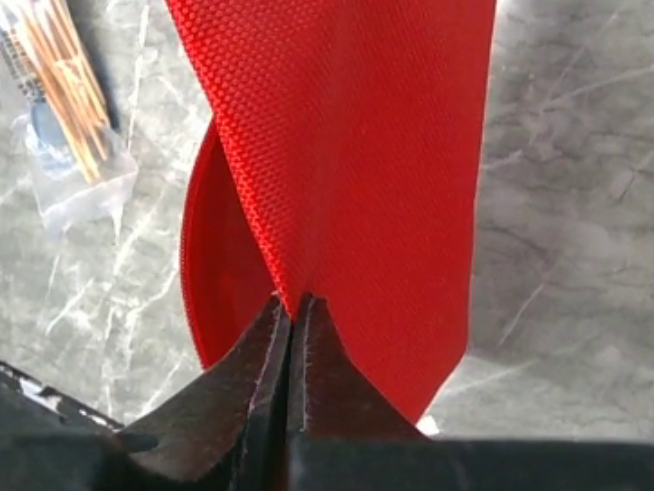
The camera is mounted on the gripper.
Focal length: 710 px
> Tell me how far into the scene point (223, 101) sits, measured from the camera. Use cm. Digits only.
11.2
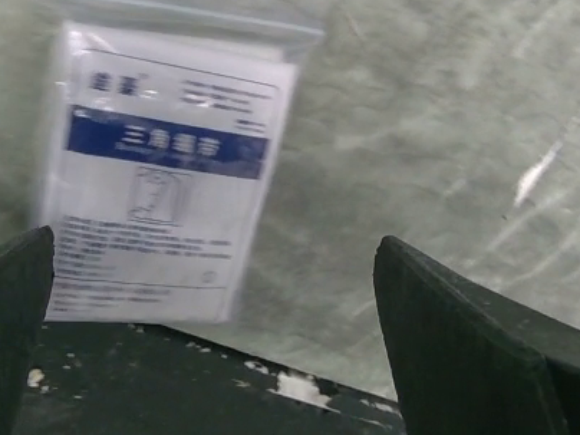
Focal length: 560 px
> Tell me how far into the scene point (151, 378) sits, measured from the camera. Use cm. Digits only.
21.9
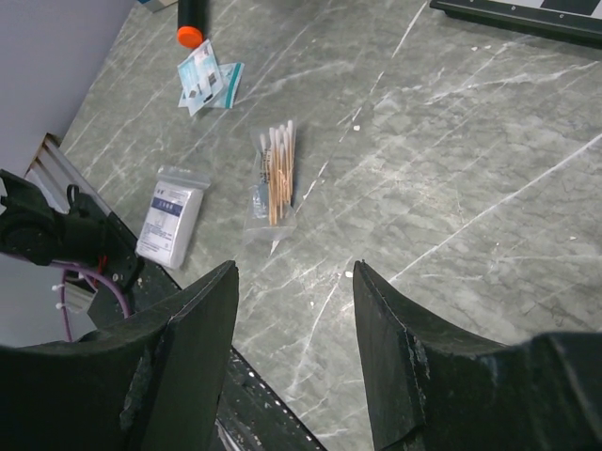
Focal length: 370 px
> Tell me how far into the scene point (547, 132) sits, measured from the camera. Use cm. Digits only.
28.0
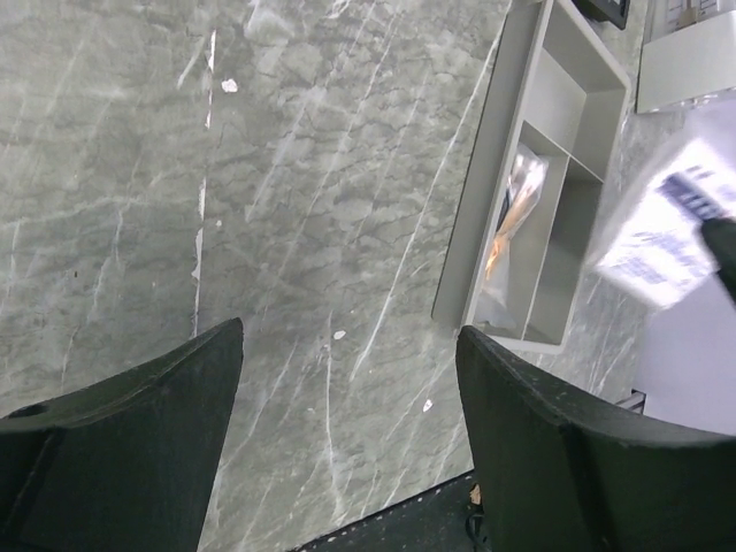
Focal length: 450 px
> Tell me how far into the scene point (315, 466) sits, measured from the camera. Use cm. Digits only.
27.1
